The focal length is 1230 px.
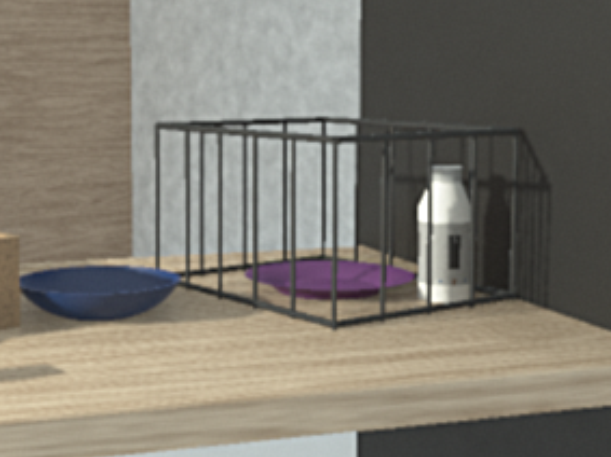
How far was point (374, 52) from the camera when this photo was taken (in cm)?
139.6

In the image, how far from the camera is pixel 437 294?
1120mm

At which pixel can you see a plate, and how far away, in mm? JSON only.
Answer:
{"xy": [322, 279], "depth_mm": 1209}

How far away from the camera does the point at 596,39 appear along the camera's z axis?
1.00 m

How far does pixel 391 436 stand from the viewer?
140.3cm

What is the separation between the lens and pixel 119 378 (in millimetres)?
842

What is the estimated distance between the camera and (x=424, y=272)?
1126mm
